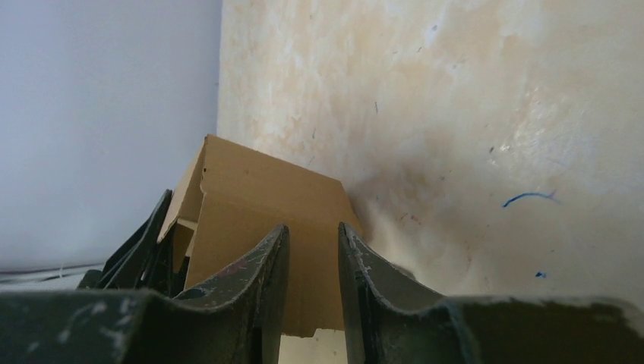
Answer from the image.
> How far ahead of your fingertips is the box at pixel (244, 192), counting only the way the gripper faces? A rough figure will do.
About 2 cm
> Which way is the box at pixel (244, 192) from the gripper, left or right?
Left
